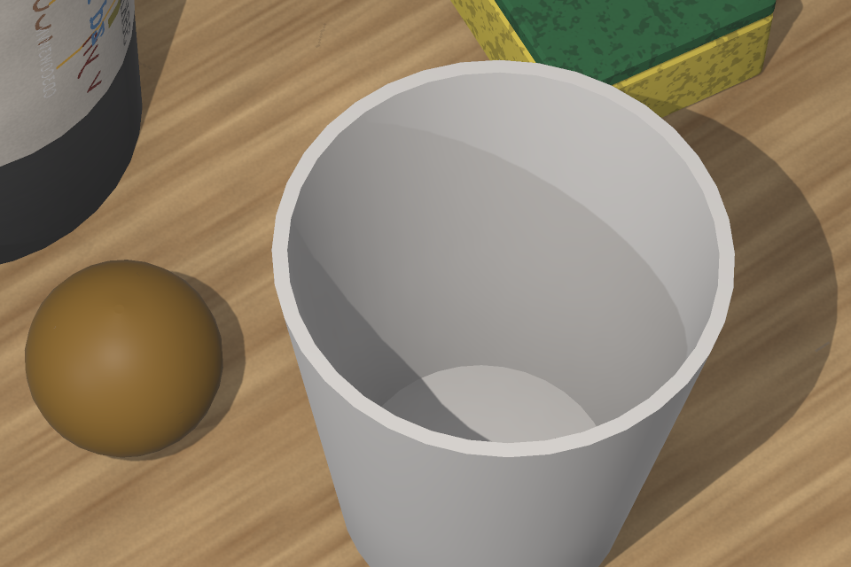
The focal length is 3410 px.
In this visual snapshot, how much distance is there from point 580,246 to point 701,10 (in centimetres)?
8.6

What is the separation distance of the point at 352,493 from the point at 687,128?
148 millimetres

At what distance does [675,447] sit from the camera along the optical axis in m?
0.754

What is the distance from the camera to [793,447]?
75.5 cm

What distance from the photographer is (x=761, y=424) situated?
75.8 centimetres

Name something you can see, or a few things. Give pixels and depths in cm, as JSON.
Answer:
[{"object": "ball", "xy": [123, 358], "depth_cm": 71.6}]

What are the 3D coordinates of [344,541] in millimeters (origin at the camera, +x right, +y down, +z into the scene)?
(-18, 56, 740)

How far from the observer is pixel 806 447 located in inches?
29.72

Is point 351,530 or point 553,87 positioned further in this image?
point 351,530

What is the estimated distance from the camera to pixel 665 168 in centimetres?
68.0

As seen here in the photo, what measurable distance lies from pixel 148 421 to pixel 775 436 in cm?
14.1

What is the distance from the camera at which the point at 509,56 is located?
0.789 m

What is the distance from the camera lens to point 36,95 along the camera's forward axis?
2.378 feet

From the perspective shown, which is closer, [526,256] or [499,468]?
[499,468]

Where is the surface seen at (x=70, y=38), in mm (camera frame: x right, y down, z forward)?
(-75, -52, 719)

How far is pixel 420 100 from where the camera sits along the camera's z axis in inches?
26.94

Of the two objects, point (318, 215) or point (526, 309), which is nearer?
point (318, 215)
